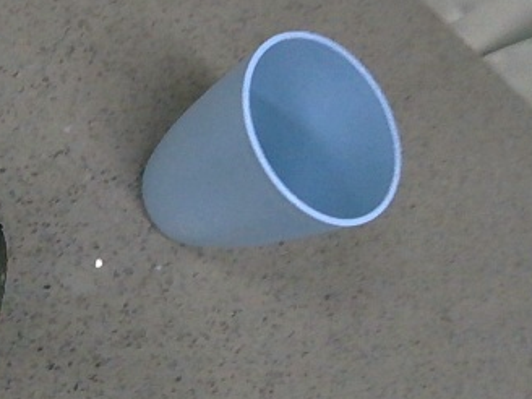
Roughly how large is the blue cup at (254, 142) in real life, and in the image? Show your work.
Real size ≈ 11.0 cm
Edges: (148, 164), (391, 115)
Size in pixels = √((391 - 148)² + (164 - 115)²) = 248 px
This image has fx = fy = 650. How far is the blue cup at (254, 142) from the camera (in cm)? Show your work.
Distance from the camera = focal length · real size / size in pixels = 650 · 11.0 / 248 = 28.8 cm
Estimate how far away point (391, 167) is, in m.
0.26
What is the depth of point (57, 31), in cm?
31.9
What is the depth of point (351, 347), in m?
0.35
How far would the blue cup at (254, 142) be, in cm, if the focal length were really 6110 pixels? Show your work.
Distance from the camera = focal length · real size / size in pixels = 6110 · 11.0 / 248 = 271.0 cm
